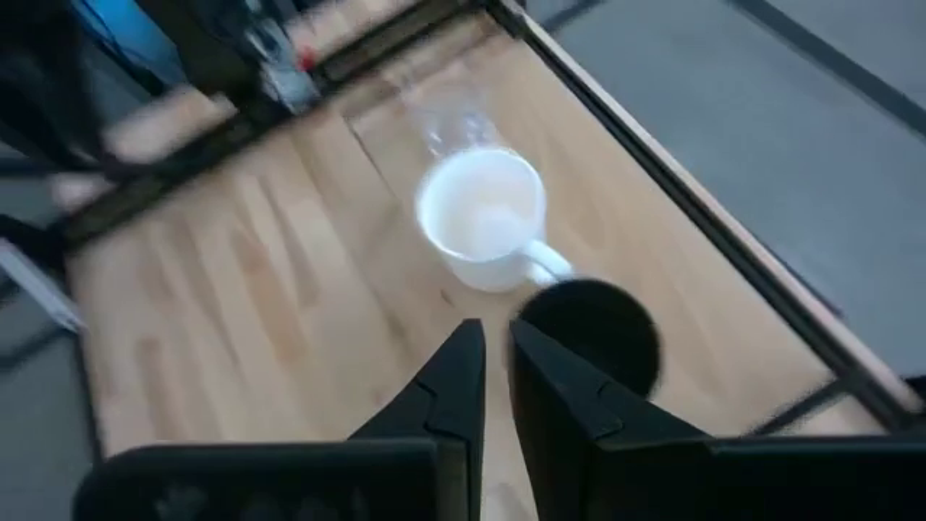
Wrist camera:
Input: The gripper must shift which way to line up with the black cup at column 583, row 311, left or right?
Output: right
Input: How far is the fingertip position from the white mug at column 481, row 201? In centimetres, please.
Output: 26.7
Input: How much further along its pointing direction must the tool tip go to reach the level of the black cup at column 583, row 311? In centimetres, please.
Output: 13.7
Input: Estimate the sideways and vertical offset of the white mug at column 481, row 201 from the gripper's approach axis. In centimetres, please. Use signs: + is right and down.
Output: [0.4, 3.1]
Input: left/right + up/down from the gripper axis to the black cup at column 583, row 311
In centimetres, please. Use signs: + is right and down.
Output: [5.7, 6.2]
